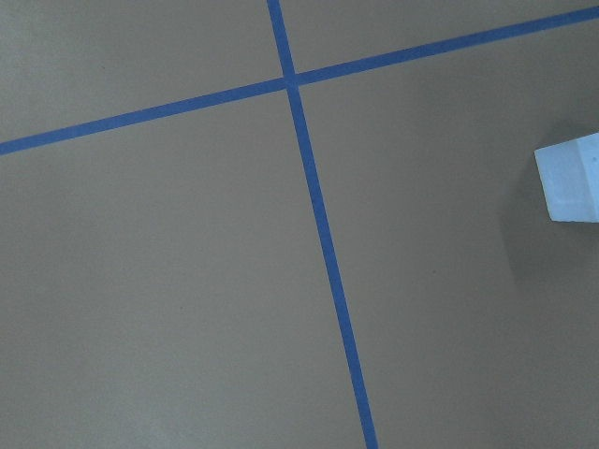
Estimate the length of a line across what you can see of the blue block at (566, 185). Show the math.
True size ≈ 6.4 cm
Edge pixels: (566, 141), (566, 221)
Apparent size = 221 - 141 = 80 px
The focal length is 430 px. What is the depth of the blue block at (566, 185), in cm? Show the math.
Depth = focal length · true size / apparent size = 430 · 6.4 / 80 = 34.4 cm
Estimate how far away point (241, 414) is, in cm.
37.8
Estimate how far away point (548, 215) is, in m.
0.369
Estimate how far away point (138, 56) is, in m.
0.366
